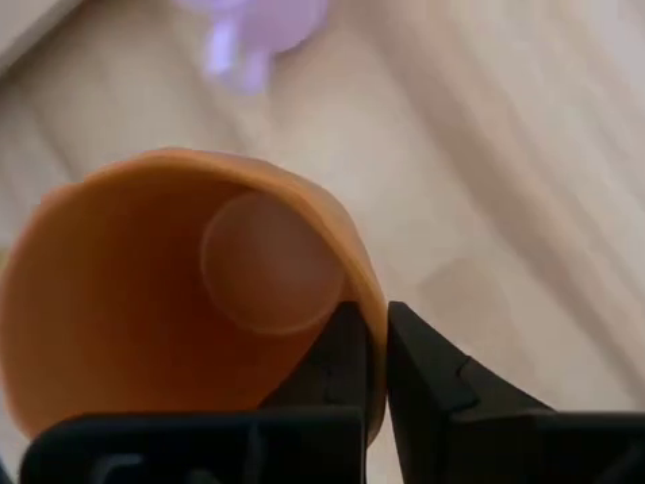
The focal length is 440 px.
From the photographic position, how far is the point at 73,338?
0.389 feet

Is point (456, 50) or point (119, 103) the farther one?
point (119, 103)

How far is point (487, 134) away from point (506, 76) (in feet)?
0.129

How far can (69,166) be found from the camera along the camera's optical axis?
359mm

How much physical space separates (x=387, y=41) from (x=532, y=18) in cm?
9.4

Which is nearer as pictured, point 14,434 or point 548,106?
point 548,106

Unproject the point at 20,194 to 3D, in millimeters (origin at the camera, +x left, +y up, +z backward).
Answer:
(248, 39, -370)

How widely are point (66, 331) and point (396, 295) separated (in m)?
0.224

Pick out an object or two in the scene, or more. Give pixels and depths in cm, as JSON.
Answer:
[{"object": "mug", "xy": [142, 310], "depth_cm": 14.3}]

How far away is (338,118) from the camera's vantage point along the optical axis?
1.015 feet

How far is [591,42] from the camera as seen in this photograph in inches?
10.71

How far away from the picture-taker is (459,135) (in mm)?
292

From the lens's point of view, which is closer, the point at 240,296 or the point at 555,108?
the point at 240,296

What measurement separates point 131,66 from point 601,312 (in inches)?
14.94

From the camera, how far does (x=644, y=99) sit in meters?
0.267

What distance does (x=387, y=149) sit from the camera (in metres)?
0.303

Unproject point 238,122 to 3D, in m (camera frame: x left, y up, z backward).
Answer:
(0.061, 0.088, -0.326)

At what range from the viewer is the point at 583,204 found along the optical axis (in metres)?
0.277
